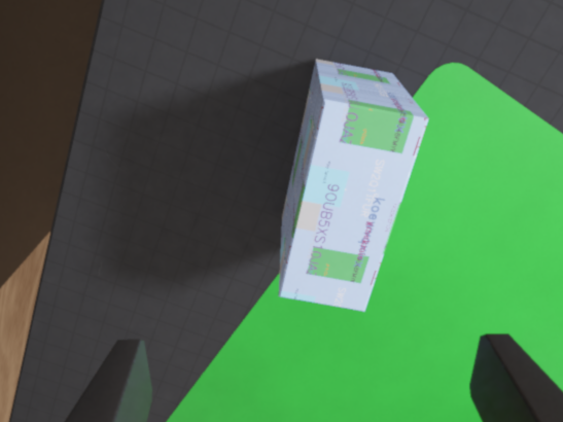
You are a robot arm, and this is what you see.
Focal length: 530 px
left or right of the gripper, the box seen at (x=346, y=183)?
Right.
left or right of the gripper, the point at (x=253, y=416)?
Left.
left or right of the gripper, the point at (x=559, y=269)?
Right.
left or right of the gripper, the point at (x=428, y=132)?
Right.
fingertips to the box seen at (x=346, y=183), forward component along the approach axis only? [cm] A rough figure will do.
About 10 cm along the axis.
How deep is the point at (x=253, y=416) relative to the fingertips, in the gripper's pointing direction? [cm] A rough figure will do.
Looks like 18 cm.
